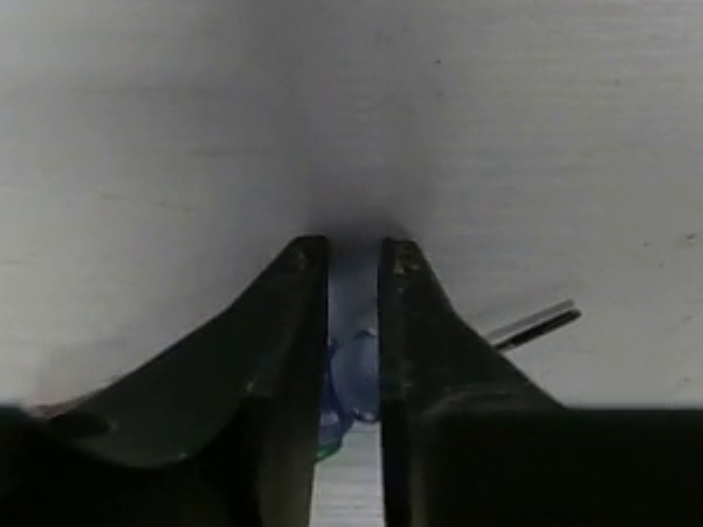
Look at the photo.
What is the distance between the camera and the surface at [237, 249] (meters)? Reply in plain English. Along the camera's viewing axis, the surface at [237, 249] is 0.152 m out.
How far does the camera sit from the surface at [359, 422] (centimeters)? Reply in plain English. Measured from the camera, the surface at [359, 422] is 17.7 cm away.
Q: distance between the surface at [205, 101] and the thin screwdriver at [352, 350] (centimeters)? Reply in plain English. The surface at [205, 101] and the thin screwdriver at [352, 350] sit about 4.9 cm from each other.
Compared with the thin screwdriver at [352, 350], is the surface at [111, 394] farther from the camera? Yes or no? No
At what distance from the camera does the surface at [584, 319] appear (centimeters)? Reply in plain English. The range from the camera to the surface at [584, 319] is 15.7 cm.
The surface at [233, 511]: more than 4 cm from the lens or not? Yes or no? Yes
